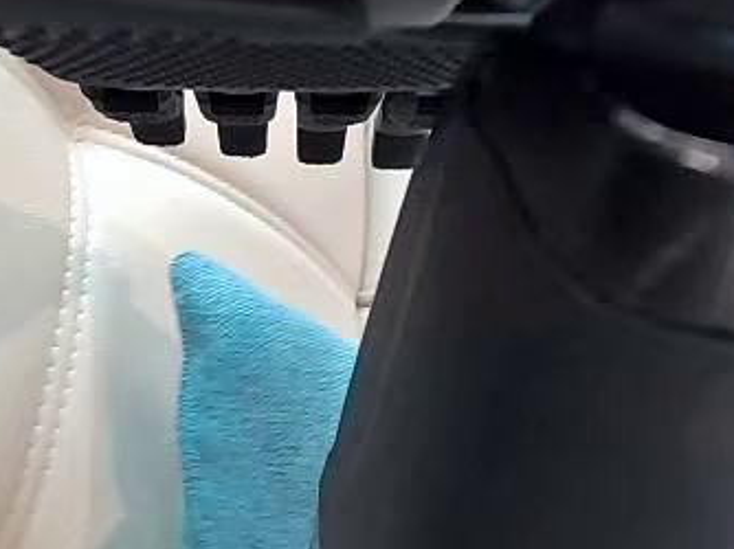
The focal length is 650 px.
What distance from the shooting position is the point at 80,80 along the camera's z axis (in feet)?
0.257

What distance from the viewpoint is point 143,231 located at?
0.889 feet

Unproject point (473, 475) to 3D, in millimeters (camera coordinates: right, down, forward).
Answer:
(10, 19, 63)

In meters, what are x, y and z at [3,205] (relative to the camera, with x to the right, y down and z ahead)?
(-0.123, -0.023, 0.209)

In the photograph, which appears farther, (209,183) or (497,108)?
(209,183)

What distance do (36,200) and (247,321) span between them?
0.087 meters

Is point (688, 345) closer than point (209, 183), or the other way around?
point (688, 345)

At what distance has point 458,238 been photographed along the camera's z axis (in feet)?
0.203

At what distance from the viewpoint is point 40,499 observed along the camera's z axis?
0.714ft

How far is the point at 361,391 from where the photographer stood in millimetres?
79

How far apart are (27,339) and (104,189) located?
6.8 cm

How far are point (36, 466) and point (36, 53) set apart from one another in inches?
7.43

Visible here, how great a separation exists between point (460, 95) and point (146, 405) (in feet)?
0.773

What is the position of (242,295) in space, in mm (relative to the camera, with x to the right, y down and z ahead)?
(-46, 8, 238)

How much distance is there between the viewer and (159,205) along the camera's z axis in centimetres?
28.0

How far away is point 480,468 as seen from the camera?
63 mm

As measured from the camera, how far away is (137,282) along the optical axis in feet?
0.868

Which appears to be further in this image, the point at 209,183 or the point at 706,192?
the point at 209,183

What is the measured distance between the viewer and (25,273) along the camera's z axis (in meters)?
0.216

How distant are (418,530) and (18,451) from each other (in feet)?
0.620
